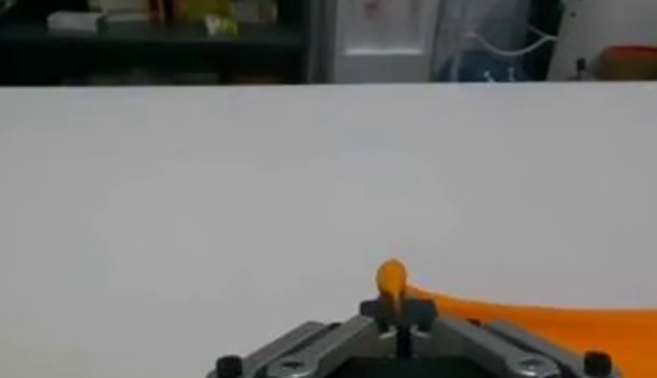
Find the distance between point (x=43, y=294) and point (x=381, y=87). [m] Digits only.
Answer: 0.384
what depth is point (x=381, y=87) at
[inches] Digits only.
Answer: 23.6
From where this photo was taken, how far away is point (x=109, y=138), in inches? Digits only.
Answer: 19.2
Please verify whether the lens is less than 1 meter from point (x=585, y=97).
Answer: yes
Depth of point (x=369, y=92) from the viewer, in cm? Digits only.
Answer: 58.7
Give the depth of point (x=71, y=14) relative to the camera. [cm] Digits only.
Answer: 159.8
